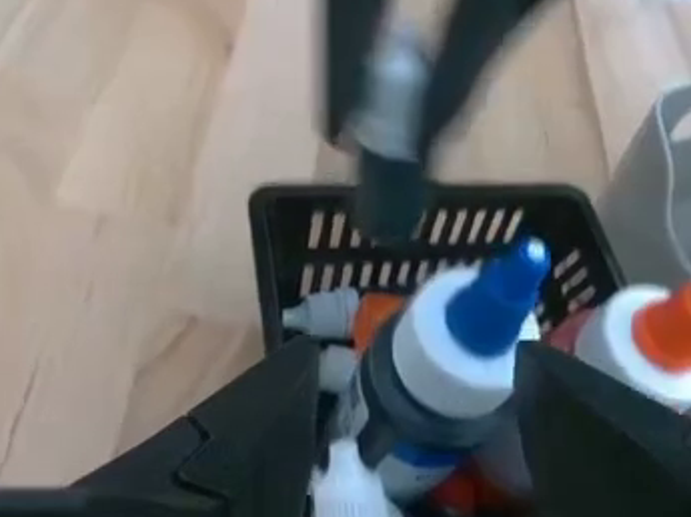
What distance is the blue-capped bottle at column 459, row 337 from the robot's fingertips? Answer in a sentence.
Answer:
The distance separating the blue-capped bottle at column 459, row 337 from the fingertips is 15mm.
